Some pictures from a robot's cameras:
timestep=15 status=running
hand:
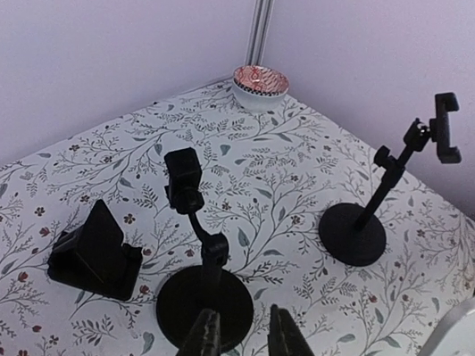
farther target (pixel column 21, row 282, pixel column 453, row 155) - pixel column 21, row 282
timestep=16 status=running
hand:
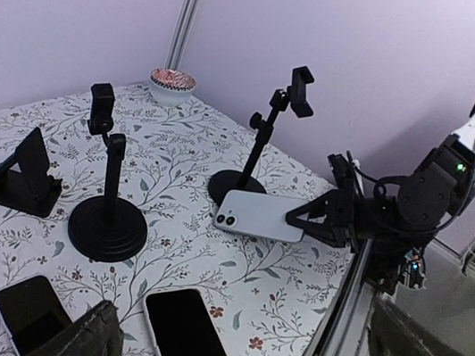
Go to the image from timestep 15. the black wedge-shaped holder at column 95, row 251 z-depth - 281 millimeters
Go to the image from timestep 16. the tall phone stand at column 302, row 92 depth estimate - 430 millimeters
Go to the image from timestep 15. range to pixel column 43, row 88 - 427 millimeters
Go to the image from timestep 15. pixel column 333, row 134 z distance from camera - 634 millimeters
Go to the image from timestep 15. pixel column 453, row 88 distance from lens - 482 millimeters
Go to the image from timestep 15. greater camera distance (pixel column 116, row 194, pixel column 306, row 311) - pixel column 116, row 194
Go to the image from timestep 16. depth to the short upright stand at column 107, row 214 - 372 millimeters
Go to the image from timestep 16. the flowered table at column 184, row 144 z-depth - 640 millimeters
